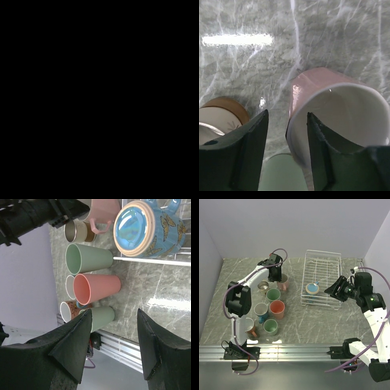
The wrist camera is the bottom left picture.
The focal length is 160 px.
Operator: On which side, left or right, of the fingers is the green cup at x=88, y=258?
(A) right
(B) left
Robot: (B) left
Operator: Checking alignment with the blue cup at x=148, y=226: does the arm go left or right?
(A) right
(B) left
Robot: (A) right
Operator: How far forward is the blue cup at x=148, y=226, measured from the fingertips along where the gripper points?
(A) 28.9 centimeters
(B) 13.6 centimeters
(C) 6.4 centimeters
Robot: (B) 13.6 centimeters
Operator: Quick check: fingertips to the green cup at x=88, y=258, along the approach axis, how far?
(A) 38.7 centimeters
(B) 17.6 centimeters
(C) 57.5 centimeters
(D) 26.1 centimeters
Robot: (D) 26.1 centimeters
